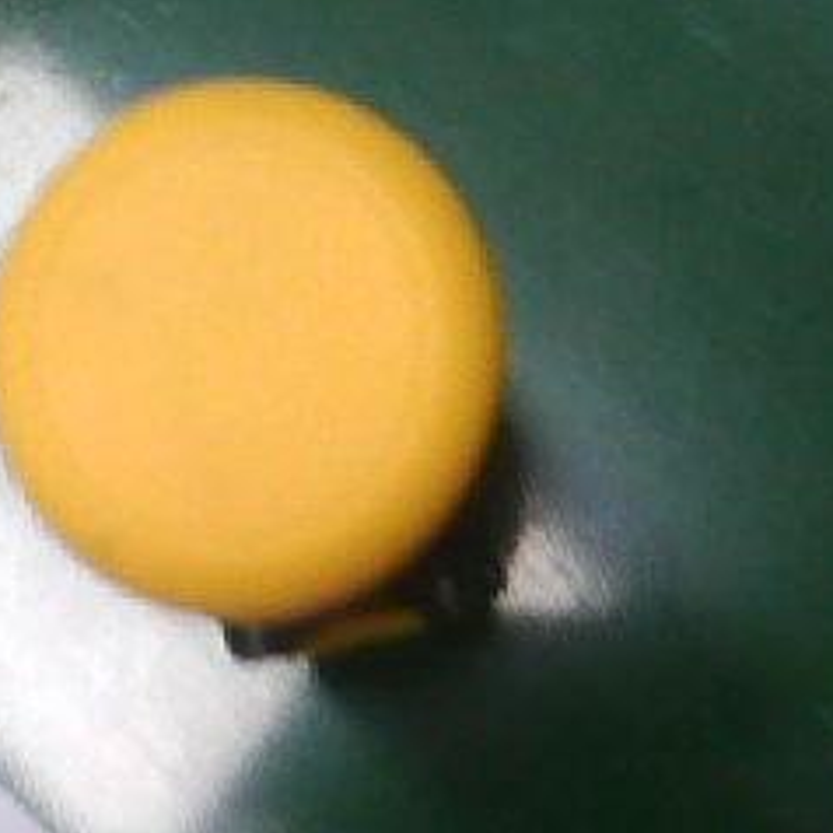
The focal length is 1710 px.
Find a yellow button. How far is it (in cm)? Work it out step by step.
Position in the image: (243, 313)
Edges: (68, 535), (436, 166)
Size in the image = sqrt((436 - 68)^2 + (535 - 166)^2) = 521 px
Physical size ≈ 2.8 cm
Depth = focal length * physical size / size in the image = 1710 * 2.8 / 521 = 9.2 cm
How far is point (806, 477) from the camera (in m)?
0.184
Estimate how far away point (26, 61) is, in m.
0.198
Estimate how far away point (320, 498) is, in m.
0.089
